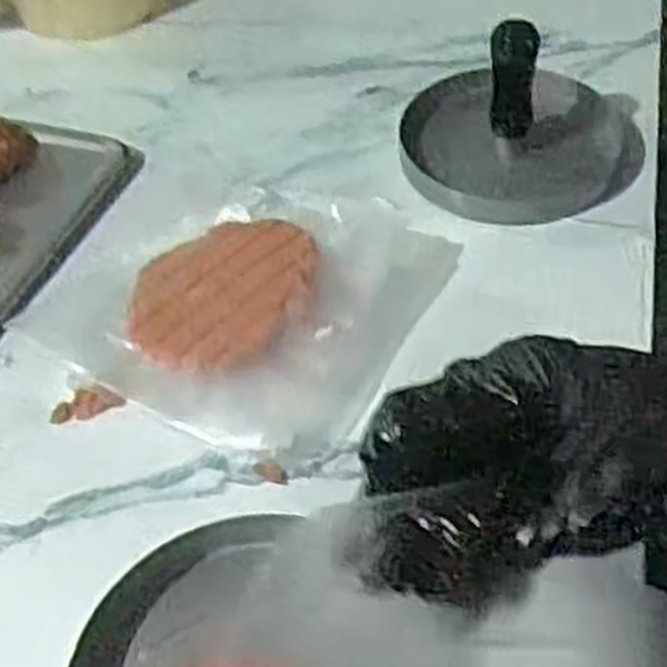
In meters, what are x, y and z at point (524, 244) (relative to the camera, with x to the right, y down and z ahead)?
(0.089, -0.042, 0.473)

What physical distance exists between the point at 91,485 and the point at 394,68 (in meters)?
0.30

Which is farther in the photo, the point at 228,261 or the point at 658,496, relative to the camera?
the point at 228,261

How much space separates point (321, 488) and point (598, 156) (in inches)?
9.29

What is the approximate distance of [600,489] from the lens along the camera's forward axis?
0.25m

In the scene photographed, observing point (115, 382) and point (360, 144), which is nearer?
point (115, 382)

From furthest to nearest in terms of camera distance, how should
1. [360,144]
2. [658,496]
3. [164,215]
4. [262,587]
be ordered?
[360,144]
[164,215]
[262,587]
[658,496]

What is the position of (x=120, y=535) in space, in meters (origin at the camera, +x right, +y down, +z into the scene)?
(-0.078, 0.074, 0.381)

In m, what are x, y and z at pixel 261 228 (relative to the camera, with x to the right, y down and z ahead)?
(-0.032, -0.047, 0.456)

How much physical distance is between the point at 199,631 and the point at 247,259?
16.2 centimetres

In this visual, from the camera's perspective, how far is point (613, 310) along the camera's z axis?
447mm

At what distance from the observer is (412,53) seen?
1.909 ft

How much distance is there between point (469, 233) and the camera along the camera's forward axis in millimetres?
474

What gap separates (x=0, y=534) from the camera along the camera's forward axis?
385mm

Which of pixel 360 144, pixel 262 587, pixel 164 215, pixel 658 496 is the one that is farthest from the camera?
pixel 360 144

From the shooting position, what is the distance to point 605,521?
9.80 inches

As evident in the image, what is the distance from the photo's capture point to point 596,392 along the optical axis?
0.26 m

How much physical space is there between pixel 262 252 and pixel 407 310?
68 millimetres

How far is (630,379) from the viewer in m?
0.27

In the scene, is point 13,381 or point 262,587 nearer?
point 262,587

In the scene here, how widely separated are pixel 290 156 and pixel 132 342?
15.4cm

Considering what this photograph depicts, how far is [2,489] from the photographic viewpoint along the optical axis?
0.40m

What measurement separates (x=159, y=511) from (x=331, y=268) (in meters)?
0.13
